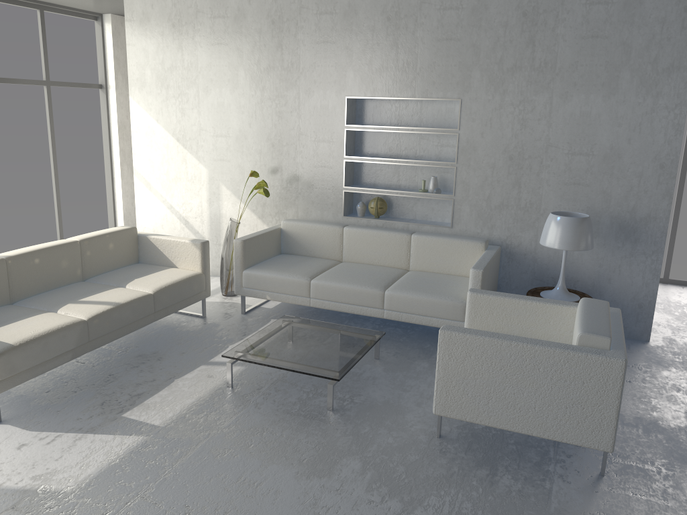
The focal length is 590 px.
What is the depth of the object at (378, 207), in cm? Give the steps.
Opposite edges: (371, 199), (385, 213)
True size ≈ 16.7 cm
Apparent size = √((385 - 371)² + (213 - 199)²) = 20 px
Distance from the camera = focal length × true size / apparent size = 590 × 16.7 / 20 = 492.6 cm
